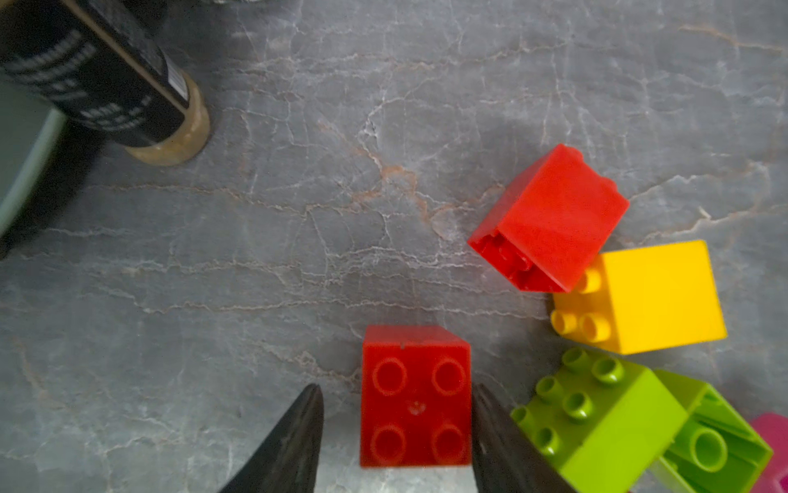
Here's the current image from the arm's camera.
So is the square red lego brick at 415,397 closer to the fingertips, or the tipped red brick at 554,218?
The square red lego brick is nearest.
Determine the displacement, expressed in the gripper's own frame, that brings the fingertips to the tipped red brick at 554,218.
Move 2.2 inches right, 2.1 inches up and 1.0 inches forward.
